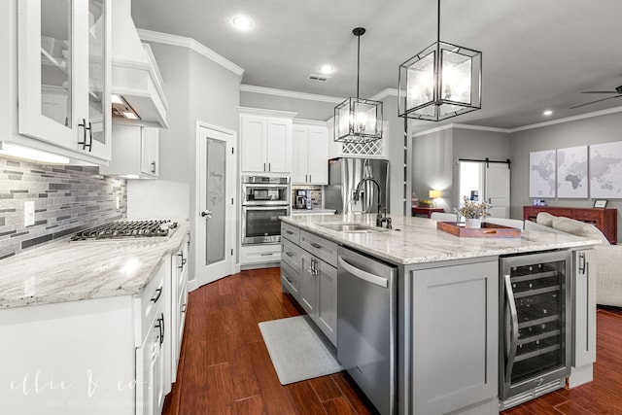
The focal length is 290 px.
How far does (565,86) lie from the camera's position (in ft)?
15.9

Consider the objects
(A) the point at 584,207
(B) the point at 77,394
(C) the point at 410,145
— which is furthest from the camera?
(A) the point at 584,207

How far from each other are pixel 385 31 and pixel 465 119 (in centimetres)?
463

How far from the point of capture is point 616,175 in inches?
227

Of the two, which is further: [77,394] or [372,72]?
[372,72]

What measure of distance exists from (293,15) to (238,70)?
1.55m

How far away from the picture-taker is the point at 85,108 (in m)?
1.15

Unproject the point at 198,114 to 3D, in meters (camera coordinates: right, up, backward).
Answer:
(-1.43, 1.19, -3.69)

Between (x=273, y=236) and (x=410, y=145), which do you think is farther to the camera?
(x=410, y=145)

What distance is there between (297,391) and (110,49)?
85.1 inches

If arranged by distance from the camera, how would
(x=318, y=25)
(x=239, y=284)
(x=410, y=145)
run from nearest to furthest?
1. (x=318, y=25)
2. (x=239, y=284)
3. (x=410, y=145)

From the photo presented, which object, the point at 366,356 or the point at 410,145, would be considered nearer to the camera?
the point at 366,356

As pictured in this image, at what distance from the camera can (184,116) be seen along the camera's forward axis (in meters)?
3.55

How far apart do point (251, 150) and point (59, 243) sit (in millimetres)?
3000

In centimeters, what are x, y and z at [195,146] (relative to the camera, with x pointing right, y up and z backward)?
(-145, 77, -365)

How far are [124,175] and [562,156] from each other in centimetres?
856

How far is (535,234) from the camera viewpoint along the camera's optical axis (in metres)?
1.99

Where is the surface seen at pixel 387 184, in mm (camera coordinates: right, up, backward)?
(1343, 411, -5094)

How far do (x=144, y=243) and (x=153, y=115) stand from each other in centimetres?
87

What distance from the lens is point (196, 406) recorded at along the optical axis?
1659mm

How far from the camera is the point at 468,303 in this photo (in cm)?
147

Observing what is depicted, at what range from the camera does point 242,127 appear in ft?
14.3

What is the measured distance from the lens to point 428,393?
1.39 m
